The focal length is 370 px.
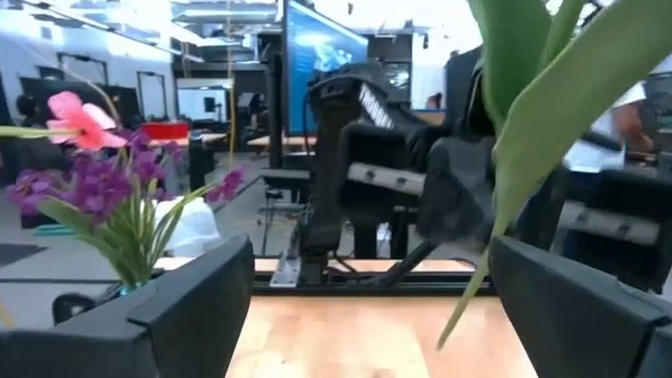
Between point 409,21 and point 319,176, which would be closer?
point 319,176

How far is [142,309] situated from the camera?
0.209 ft

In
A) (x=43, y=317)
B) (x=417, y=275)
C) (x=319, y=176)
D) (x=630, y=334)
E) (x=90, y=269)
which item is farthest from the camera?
(x=90, y=269)

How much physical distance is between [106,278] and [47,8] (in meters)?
4.107

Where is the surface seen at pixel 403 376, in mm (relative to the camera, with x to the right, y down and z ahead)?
(90, 251, 480)

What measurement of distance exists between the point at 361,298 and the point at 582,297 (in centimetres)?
64.4

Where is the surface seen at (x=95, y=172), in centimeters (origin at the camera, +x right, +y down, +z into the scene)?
(-25.2, -1.7, 38.3)

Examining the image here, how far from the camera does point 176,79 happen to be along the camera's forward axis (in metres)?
5.082

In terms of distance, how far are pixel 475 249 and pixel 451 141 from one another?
70 mm

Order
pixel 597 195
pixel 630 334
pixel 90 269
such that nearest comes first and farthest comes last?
pixel 630 334 < pixel 597 195 < pixel 90 269

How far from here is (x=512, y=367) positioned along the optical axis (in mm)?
495

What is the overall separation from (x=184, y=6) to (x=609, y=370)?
19.230 feet

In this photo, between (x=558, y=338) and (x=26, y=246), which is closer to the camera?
(x=558, y=338)

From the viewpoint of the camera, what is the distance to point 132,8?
4.840 meters

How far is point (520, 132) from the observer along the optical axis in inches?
3.84

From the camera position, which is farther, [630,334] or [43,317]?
[43,317]

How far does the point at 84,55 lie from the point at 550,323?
19.922 feet

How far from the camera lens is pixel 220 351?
82mm

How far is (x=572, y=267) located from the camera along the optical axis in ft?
0.264

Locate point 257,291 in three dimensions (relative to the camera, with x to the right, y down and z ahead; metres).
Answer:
(-0.151, 0.198, 0.700)

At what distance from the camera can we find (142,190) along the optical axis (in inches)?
15.18

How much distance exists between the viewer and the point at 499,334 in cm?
57.0

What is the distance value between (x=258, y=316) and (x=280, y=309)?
0.141 feet
